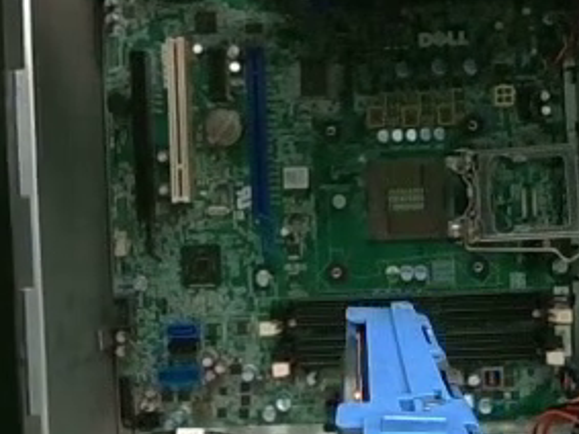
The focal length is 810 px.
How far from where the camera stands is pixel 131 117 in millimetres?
433

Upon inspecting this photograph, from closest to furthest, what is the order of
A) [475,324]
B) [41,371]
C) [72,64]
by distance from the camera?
1. [41,371]
2. [72,64]
3. [475,324]

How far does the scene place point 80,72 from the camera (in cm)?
40.2

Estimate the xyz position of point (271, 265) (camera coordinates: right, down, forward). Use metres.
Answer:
(-0.009, 0.025, 0.431)

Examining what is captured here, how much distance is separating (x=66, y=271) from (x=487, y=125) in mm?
221

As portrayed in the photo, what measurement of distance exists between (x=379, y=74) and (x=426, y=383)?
276mm

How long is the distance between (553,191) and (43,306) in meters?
0.257

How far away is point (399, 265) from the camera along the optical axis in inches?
16.75

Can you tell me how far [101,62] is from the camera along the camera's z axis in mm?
434

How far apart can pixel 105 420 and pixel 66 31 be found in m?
0.196

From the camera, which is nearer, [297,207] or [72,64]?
[72,64]

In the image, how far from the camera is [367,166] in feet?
1.387

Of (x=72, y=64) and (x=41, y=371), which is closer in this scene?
(x=41, y=371)

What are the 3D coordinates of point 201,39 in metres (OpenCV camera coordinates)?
(-0.046, -0.094, 0.429)

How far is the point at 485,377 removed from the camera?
16.48 inches

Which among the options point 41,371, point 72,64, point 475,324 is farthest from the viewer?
point 475,324

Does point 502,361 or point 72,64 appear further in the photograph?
point 502,361

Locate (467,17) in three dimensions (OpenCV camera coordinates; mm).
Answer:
(94, -105, 416)

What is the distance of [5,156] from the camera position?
0.929ft

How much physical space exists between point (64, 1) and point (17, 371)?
7.20 inches

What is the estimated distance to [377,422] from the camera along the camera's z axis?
0.142m

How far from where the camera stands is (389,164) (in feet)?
1.382

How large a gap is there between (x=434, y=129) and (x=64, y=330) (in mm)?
206
